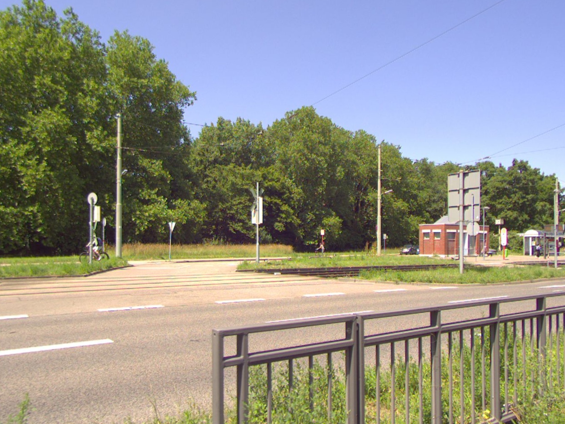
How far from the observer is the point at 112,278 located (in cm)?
1560

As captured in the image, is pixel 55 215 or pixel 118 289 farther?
pixel 55 215

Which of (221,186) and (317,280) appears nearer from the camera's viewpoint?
(317,280)

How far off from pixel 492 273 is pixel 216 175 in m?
47.6

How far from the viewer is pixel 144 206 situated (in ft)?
131

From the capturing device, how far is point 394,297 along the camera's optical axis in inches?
479

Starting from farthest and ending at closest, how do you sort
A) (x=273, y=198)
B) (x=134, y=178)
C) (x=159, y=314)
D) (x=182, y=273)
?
1. (x=273, y=198)
2. (x=134, y=178)
3. (x=182, y=273)
4. (x=159, y=314)

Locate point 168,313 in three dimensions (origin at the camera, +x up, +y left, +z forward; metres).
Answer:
(-2.00, 2.34, 8.89)

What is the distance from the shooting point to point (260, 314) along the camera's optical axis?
9.01m

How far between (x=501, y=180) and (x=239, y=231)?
46.6m

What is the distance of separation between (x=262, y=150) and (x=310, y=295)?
59411mm

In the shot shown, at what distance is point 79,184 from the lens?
36504 mm

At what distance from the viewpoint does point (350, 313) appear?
30.7 feet

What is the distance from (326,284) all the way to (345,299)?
11.6 ft

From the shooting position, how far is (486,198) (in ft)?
258

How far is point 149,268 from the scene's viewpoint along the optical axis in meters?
20.8

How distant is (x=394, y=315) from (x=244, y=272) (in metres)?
10.8

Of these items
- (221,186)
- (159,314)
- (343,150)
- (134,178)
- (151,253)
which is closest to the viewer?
(159,314)

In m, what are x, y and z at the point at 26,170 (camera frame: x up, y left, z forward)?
(3.04, 19.53, 32.69)

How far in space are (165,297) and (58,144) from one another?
27492 millimetres

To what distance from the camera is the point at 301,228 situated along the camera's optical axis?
6971 centimetres

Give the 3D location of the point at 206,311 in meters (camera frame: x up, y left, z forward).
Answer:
(-2.01, 1.60, 9.16)

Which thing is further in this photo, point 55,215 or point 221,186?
point 221,186
